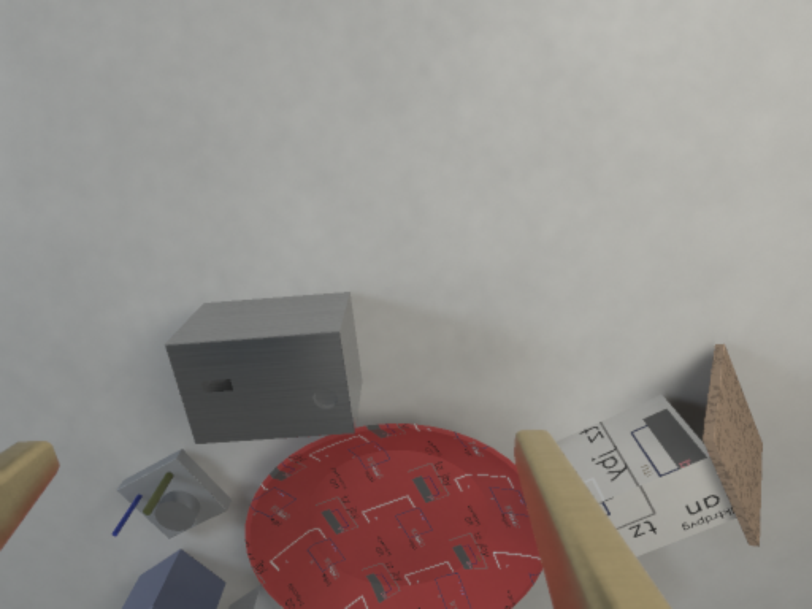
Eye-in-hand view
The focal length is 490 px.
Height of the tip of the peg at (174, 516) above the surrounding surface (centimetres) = 1
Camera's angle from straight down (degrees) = 23
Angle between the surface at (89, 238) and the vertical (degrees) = 90
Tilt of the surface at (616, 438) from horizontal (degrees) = 90
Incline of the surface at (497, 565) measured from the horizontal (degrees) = 30
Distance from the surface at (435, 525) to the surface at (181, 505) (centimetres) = 20
